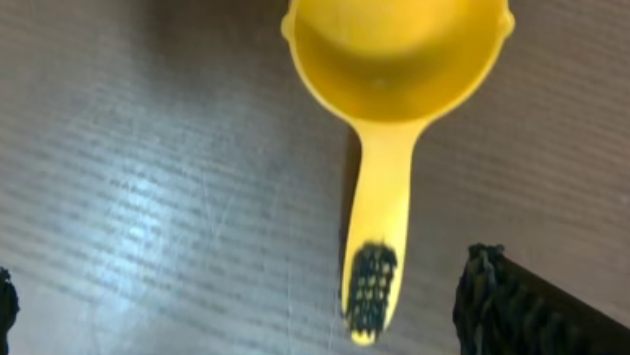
- Determine if the scoop @ x=398, y=18 is positioned left of the end effector. (Y/N)
- N
- how far is the scoop @ x=398, y=18 in front of gripper along the direction its pointing
Use centimetres.
- 10.7 cm
- Given the wrist camera frame, should the end effector be moved up or down to point directly at the scoop @ x=398, y=18?
- up
